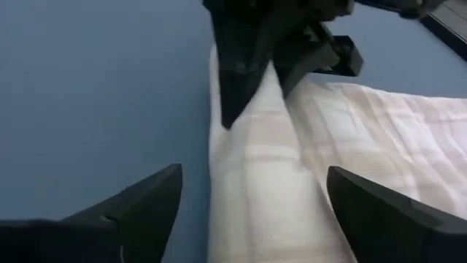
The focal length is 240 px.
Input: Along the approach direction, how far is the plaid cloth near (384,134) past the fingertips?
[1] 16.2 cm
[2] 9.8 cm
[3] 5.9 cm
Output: 2
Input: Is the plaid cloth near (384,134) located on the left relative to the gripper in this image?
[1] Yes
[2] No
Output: 2
